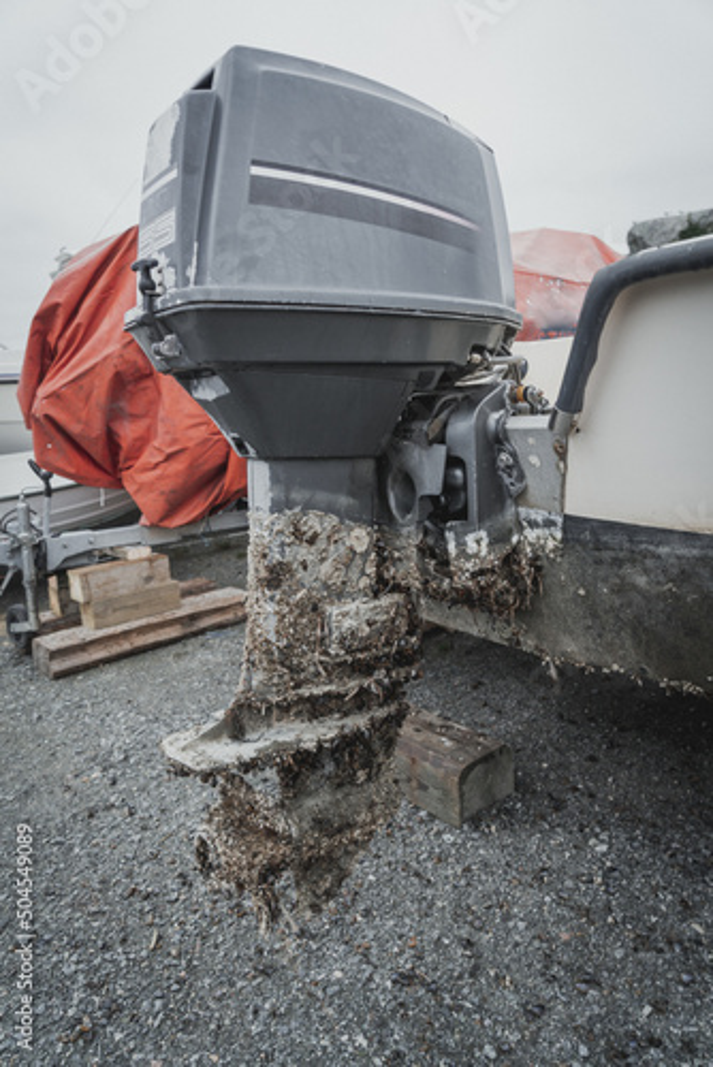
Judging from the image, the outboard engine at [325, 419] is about 1.3 m long.
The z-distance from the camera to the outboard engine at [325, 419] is 1.4 m.
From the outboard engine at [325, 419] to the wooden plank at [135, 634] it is 1.9 m.
